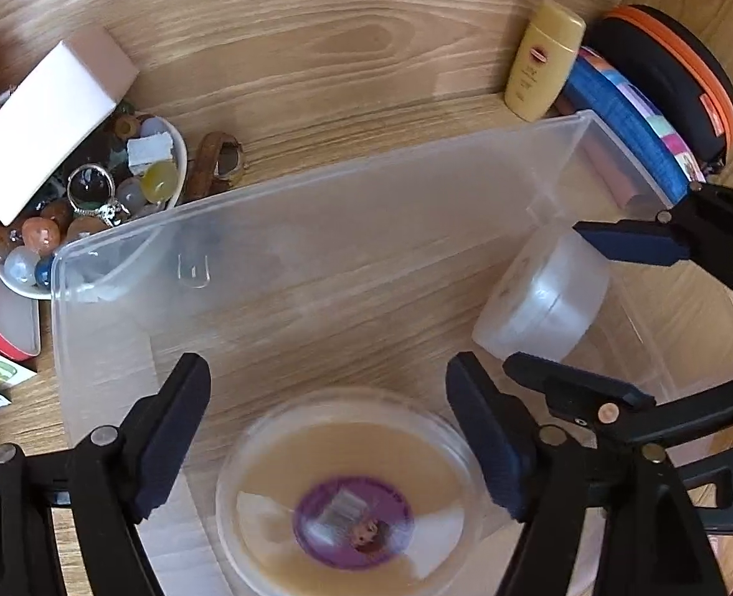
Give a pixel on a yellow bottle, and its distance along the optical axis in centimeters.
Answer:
[542,62], 22.5 centimeters

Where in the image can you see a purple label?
(349,510)

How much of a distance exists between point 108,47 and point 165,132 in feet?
0.168

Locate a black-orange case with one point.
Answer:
(666,75)

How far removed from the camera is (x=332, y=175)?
0.122m

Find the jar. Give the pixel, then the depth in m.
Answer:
[542, 293], 0.132 m

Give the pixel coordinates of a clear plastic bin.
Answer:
[305, 193]

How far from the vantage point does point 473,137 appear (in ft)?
0.458

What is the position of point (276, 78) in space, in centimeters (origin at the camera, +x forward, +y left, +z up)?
(19.3, 5.1, 12.8)

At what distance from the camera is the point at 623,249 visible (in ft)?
0.460

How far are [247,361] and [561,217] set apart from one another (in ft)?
0.640

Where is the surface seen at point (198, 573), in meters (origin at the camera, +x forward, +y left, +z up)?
(0.120, 0.066, -0.121)

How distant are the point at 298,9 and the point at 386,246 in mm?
139

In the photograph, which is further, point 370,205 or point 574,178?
point 574,178

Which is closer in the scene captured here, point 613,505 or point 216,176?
point 613,505

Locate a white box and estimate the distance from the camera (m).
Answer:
[50, 131], 0.087 m

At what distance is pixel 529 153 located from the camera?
0.168m

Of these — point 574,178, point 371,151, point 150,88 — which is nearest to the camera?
point 150,88

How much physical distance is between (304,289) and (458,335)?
7.8 cm

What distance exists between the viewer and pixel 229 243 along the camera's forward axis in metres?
0.133

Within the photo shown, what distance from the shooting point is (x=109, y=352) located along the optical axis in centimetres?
15.2

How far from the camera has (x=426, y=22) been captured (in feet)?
0.658

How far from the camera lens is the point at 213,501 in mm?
136
